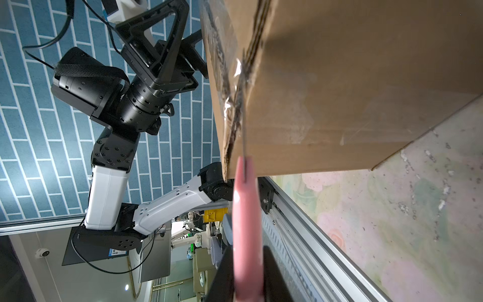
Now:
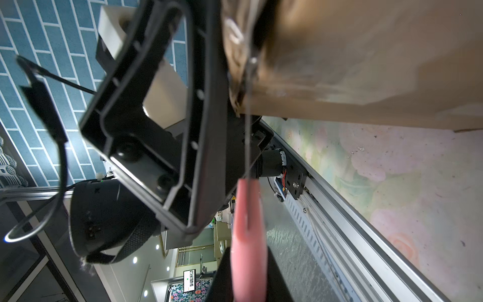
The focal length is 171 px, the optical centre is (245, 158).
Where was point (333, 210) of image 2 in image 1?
[293, 218]
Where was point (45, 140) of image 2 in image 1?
[10, 170]
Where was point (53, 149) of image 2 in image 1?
[19, 180]
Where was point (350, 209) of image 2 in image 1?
[304, 216]
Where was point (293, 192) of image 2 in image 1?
[264, 208]
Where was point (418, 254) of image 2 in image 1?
[344, 242]
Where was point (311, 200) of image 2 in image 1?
[278, 213]
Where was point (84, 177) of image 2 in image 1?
[51, 209]
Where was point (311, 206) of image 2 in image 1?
[278, 218]
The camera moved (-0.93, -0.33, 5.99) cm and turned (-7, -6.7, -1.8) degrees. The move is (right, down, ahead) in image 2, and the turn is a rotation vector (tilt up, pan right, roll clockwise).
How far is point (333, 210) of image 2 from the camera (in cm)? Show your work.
Match in image 1: (293, 218)
Lens distortion: small
Corrected for the turn = (293, 218) rotated by (7, 6.7, 1.8) degrees = (312, 199)
Parallax in x = 312 − 333 = -21 px
Pixels from centre = 312 − 245 = 67 px
Depth = (focal length × move right − pixels from centre × move ahead) / parallax = (171 × (-0.93) − 67 × 5.99) / (-21) = (-159.03 − 401.33) / (-21) = -560.36 / (-21) = 26.7 cm
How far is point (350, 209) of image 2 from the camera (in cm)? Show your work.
Match in image 1: (304, 216)
Lens distortion: small
Corrected for the turn = (304, 216) rotated by (7, 6.7, 1.8) degrees = (323, 198)
Parallax in x = 323 − 350 = -27 px
Pixels from centre = 323 − 245 = 78 px
Depth = (focal length × move right − pixels from centre × move ahead) / parallax = (171 × (-0.93) − 78 × 5.99) / (-27) = (-159.03 − 467.22) / (-27) = -626.25 / (-27) = 23.2 cm
